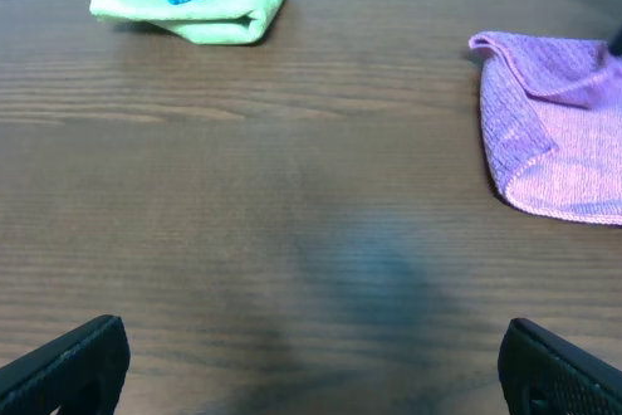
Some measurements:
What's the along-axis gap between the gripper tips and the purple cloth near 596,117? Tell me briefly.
Approximately 23 cm.
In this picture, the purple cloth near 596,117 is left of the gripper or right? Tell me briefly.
Right for the purple cloth near 596,117.
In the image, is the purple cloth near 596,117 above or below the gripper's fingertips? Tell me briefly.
The purple cloth near 596,117 appears above the gripper's fingertips in the image.
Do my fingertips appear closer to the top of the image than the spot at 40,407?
Yes.
